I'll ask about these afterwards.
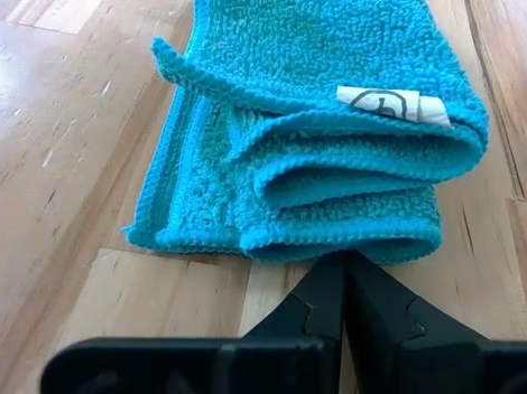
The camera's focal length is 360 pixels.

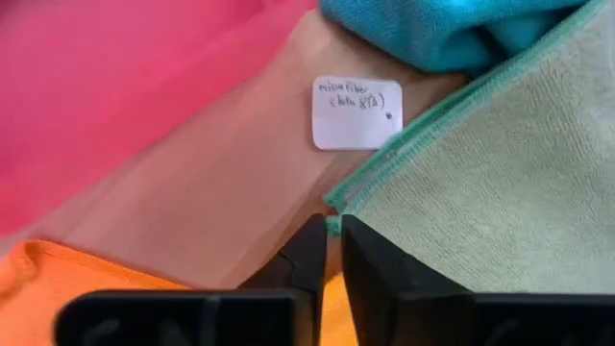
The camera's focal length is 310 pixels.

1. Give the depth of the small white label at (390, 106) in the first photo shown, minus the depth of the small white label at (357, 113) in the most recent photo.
-8.3 cm
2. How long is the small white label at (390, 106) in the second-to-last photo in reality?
2.6 cm
